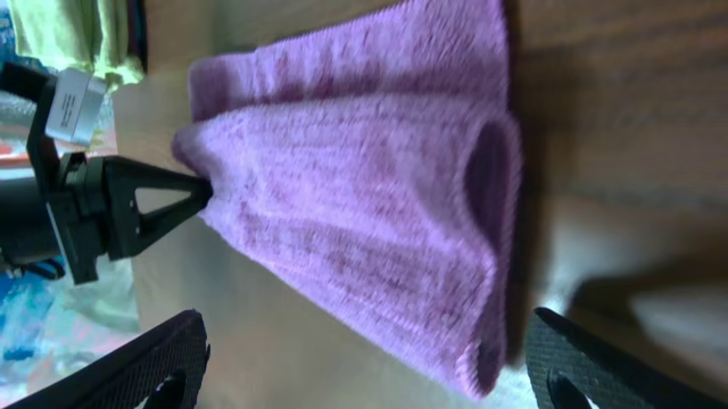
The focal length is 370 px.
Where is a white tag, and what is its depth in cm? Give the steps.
Pixel: (80, 89)
Opposite edges: (66, 140), (84, 73)
Size in pixels = sqrt((84 - 66)^2 + (140 - 73)^2) = 69 px
Real size: about 4.3 cm
Depth = focal length * real size / size in pixels = 370 * 4.3 / 69 = 23.1 cm
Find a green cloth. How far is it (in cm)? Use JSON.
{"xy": [72, 32], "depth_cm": 43.2}
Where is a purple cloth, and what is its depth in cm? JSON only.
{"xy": [349, 141], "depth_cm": 13.4}
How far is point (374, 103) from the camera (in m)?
0.125
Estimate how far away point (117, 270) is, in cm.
120.0
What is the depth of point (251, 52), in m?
0.223
